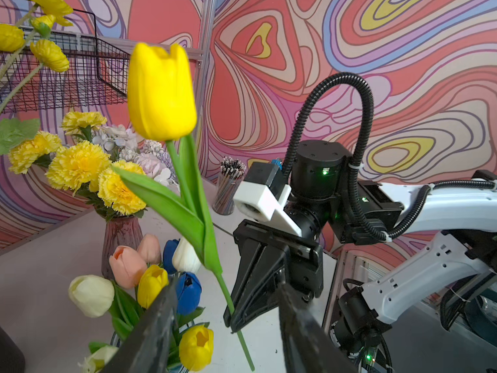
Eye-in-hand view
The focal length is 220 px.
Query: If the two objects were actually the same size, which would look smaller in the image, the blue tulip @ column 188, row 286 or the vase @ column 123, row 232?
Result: the vase
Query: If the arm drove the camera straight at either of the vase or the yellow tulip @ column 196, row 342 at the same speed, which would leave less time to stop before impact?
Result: the yellow tulip
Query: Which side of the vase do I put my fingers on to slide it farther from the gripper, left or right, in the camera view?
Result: right
